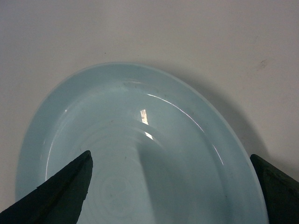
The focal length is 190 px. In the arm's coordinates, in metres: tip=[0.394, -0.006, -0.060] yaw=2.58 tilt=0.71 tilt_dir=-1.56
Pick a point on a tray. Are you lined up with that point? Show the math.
Tray: pixel (140, 154)
Where the gripper would land, going straight down: (178, 155)
Gap right in the picture ≈ -0.026 m
Gap up in the picture ≈ -0.002 m
Picture right, in the arm's axes = (cos(yaw), sin(yaw)) = (cos(2.58), sin(2.58)) = (-0.846, 0.533)
Picture up, in the arm's axes = (-sin(yaw), cos(yaw)) = (-0.533, -0.846)
Move = gap right · picture right + gap up · picture up = -0.026 · (-0.846, 0.533) + (-0.002) · (-0.533, -0.846) = (0.023, -0.012) m
Target = tip + move = (0.394, -0.006) + (0.023, -0.012) = (0.417, -0.018) m
Distance to move = √(0.023² + (-0.012)²) = 0.026 m
Lined up (within 0.02 m)? 0.026 ≥ 0.02, so no
